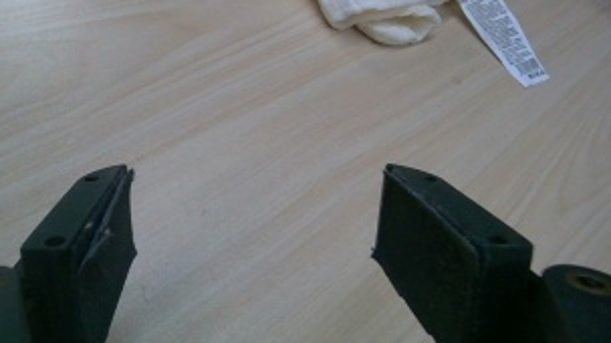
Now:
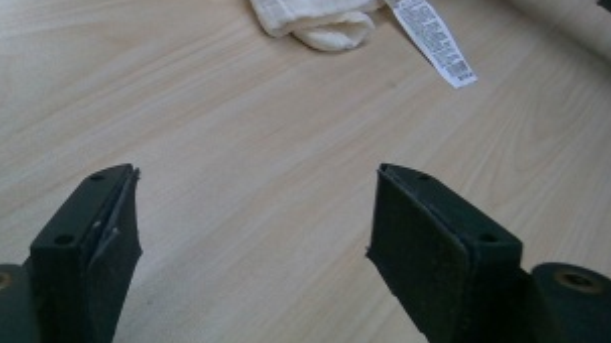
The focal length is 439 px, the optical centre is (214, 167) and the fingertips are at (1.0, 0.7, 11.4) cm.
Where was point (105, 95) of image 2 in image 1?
[173, 81]
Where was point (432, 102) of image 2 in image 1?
[500, 100]
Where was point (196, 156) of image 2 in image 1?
[258, 144]
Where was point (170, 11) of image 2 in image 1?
[235, 1]
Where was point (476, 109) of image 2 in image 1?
[548, 109]
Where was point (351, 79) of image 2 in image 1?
[415, 74]
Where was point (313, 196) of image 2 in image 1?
[373, 189]
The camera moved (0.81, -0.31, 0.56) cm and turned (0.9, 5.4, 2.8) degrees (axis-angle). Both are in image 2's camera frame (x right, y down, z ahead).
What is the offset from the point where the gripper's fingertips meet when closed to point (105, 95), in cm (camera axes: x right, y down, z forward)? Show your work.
Match in image 1: (173, 81)
Lens distortion: small
With the camera's turn undone = (173, 81) rotated by (-0.9, -5.4, -2.8) degrees = (127, 90)
Parallax in x = 127 - 105 = 22 px
Pixels from centre = 127 - 214 = -87 px
Depth = (focal length · move right - pixels from centre · move ahead) / parallax = (439 · 0.81 - (-87) · 0.56) / 22 = (355.59 - (-48.72)) / 22 = 404.31 / 22 = 18.4 cm
Right of the camera = (x - centre x) · depth / focal length = (105 - 214) · 18.4 / 439 = -4.6 cm
Down from the camera = (y - centre y) · depth / focal length = (95 - 167) · 18.4 / 439 = -3.0 cm
From the fingertips = (right, down, depth) - fingertips = (-4.6, -3.0, 18.4) - (1.0, 0.7, 11.4) = (-5.6, -3.7, 7.0) cm
Between the fingers? no
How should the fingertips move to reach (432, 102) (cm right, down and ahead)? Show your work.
Match in image 1: (500, 100)
Lens distortion: small
With the camera's turn undone = (500, 100) rotated by (-0.9, -5.4, -2.8) degrees = (441, 98)
Parallax in x = 441 - 432 = 9 px, too small to triangulate
Depth ≈ 25.3 cm
Right of the camera = (x - centre x) · depth / focal length = (432 - 214) · 25.3 / 439 = 12.6 cm
Down from the camera = (y - centre y) · depth / focal length = (102 - 167) · 25.3 / 439 = -3.7 cm
From the fingertips = (right, down, depth) - fingertips = (12.6, -3.7, 25.3) - (1.0, 0.7, 11.4) = (11.6, -4.4, 13.9) cm
Between the fingers? no
